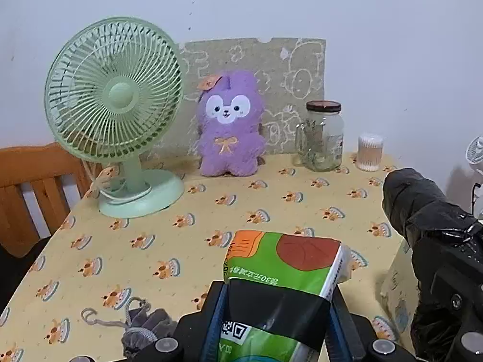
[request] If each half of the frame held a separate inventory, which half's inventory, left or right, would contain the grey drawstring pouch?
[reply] Left.
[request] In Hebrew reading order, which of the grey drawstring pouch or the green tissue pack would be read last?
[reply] The grey drawstring pouch.
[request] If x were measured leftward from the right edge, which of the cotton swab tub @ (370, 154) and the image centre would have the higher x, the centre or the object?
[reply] The centre.
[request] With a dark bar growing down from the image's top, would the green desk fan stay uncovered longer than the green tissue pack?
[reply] No.
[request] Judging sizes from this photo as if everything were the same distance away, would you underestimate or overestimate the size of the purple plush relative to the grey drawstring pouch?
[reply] Underestimate.
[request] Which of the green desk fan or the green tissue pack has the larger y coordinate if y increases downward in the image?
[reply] The green tissue pack.
